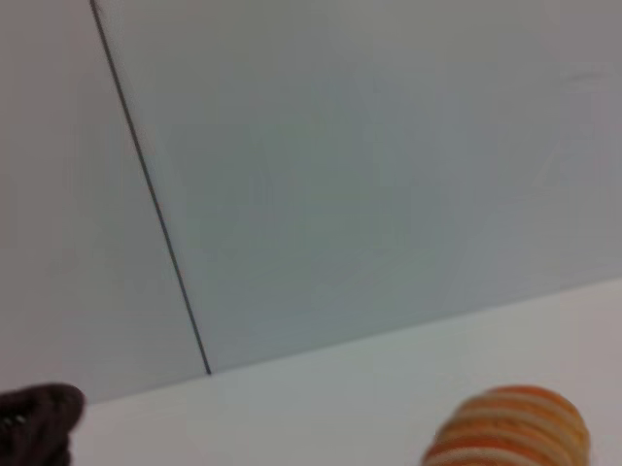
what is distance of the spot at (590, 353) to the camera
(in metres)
0.456
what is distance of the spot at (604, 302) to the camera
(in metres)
0.530
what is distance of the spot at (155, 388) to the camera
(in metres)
0.581
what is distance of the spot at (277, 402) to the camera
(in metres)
0.502
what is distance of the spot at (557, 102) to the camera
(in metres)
0.512
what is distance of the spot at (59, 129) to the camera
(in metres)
0.511
